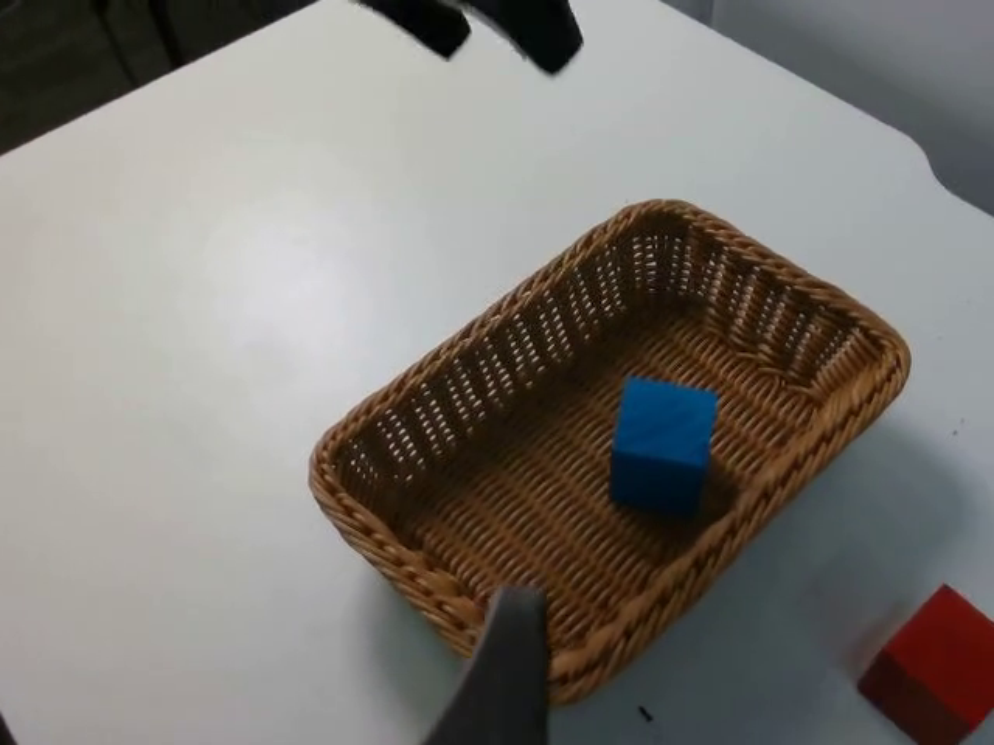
Q1. open gripper how much for the blue cube located at (665, 447) (centimetres)?
A1. around 5.0 centimeters

Q2. wondering how long the blue cube located at (665, 447) is
I need it in centimetres.
A2. around 7.4 centimeters

Q3. Distance, the basket located at (452, 418) to the red cube located at (932, 666) (centimetres)?
A3. around 27.5 centimeters

